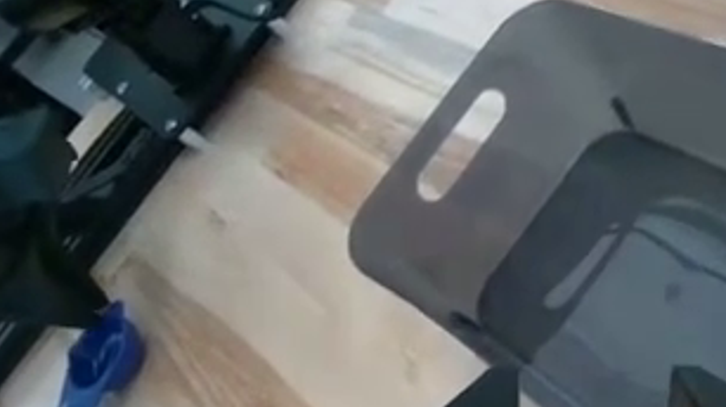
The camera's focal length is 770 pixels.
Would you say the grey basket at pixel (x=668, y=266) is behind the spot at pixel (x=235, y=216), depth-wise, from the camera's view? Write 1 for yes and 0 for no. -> 0
